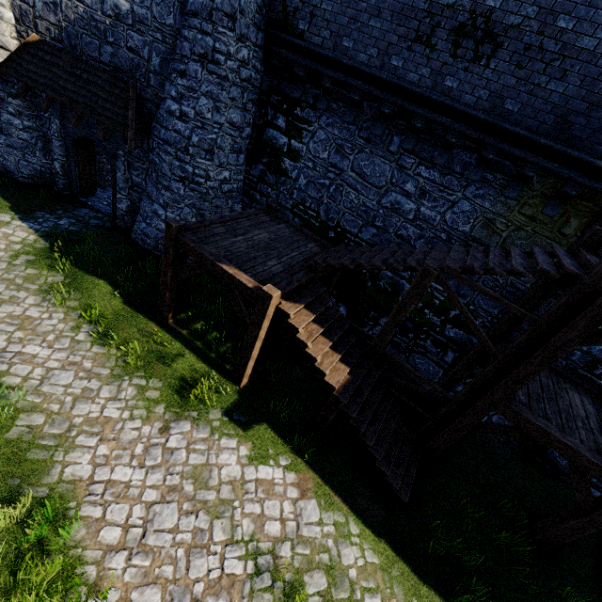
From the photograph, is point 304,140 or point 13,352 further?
point 304,140

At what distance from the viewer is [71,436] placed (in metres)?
5.95

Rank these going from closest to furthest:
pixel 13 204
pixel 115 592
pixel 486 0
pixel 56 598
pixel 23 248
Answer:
pixel 56 598
pixel 115 592
pixel 486 0
pixel 23 248
pixel 13 204

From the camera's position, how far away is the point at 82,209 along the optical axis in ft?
41.4

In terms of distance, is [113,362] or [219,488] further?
[113,362]

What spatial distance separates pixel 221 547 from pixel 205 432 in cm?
214

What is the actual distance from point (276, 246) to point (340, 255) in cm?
179

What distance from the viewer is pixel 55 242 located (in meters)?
10.4

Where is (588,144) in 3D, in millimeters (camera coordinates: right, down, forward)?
(6209, -3384, 6504)

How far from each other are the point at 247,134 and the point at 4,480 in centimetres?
1058

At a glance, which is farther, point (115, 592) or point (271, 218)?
point (271, 218)

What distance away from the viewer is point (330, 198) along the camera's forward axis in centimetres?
1047

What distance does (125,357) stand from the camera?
7828 mm

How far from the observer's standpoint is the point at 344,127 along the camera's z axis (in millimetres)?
9383

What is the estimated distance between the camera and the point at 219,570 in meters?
5.09

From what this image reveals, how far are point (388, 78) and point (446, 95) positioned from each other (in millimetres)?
1548

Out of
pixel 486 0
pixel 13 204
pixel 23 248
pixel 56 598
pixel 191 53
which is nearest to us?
pixel 56 598

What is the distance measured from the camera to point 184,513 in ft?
18.3

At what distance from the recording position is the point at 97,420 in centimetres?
637

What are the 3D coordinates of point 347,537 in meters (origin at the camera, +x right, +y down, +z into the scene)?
(0.94, 4.77, 6.07)

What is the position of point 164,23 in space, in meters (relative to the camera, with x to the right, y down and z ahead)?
(-3.92, -7.96, 8.62)

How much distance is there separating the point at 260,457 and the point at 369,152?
29.5 ft

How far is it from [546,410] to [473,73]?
794cm
